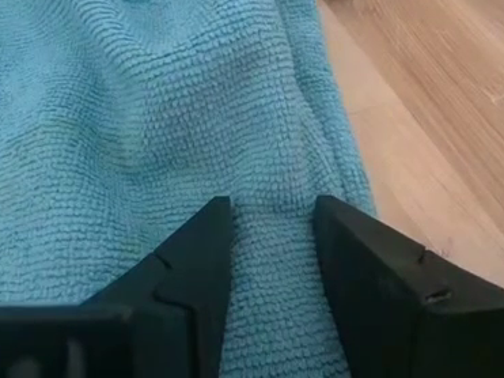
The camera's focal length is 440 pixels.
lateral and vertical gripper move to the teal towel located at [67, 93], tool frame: left: 0.060 meters, up: 0.021 meters
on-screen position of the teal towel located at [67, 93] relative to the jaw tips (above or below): above
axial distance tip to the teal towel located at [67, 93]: 0.032 meters
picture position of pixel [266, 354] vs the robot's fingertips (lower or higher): lower
